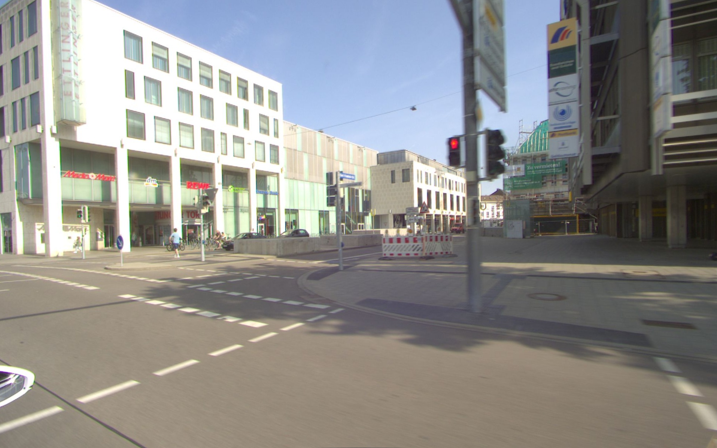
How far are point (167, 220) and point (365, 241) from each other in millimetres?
28477

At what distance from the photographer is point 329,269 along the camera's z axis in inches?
564

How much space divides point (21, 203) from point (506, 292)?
133 ft

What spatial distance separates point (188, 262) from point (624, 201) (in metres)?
29.5

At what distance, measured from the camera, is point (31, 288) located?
10.1 metres

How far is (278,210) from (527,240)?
31.6m

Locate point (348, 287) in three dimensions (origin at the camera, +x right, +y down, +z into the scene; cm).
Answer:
(-29, 167, 1008)

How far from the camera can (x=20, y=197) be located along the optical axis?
32031mm

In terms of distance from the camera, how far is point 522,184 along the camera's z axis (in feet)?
201

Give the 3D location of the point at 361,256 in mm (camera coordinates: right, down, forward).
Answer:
(203, 1788, 21136)

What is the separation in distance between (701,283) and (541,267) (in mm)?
4135

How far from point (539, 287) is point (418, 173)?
67.1 m

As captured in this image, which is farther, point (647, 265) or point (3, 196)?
point (3, 196)

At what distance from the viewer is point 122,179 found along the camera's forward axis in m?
33.8

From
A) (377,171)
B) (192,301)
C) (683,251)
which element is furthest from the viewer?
(377,171)

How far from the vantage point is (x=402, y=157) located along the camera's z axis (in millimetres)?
77291

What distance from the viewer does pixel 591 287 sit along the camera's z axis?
8.86m

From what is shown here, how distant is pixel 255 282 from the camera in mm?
11368

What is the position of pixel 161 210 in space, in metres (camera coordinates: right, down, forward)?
(-23.78, -1.51, 44.58)

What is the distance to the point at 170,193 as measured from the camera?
41.1 m

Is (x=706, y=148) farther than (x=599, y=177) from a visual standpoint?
No

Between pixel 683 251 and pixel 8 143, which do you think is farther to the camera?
pixel 8 143

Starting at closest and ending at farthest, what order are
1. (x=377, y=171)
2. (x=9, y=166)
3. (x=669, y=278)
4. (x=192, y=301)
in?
(x=192, y=301) < (x=669, y=278) < (x=9, y=166) < (x=377, y=171)
